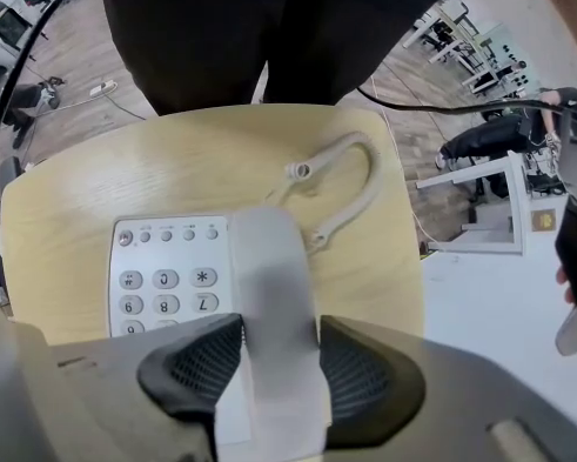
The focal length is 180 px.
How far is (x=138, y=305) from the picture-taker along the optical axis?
0.334 ft

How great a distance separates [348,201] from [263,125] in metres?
0.133

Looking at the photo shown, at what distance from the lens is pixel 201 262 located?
127 mm

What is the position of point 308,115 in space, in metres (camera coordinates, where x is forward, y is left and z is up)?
(0.199, -0.026, 0.145)

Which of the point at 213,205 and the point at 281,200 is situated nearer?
the point at 213,205

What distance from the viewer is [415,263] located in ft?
0.778

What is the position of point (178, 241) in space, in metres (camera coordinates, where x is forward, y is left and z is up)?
(0.127, 0.088, -0.009)

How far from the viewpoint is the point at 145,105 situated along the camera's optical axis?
67.5cm

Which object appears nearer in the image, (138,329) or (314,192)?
(138,329)

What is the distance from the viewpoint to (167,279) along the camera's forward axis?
0.380 ft

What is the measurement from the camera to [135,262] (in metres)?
0.111

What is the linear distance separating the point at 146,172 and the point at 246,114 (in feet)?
0.411

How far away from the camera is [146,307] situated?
0.341 feet

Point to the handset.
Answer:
(273,262)

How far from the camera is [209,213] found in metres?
0.160

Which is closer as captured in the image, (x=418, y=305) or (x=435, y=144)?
(x=418, y=305)

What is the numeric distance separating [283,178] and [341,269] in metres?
0.121

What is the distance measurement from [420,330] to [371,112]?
363 mm
